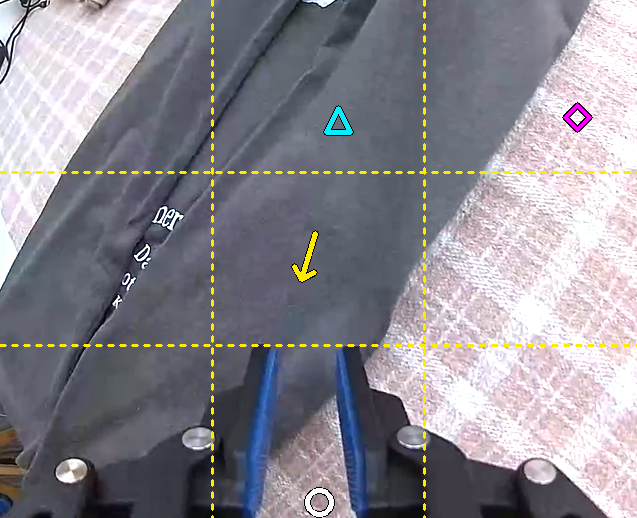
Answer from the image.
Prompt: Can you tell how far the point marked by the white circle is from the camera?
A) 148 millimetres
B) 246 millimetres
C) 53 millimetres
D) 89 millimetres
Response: A

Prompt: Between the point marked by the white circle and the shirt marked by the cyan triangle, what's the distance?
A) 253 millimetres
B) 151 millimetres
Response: B

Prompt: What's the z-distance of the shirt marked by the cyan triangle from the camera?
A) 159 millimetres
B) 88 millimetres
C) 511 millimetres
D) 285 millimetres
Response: A

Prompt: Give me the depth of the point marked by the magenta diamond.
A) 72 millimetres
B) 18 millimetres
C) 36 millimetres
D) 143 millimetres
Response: D

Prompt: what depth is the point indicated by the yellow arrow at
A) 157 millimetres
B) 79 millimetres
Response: A

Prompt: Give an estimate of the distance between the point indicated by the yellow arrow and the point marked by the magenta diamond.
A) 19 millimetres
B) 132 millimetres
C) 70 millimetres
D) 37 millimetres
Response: B

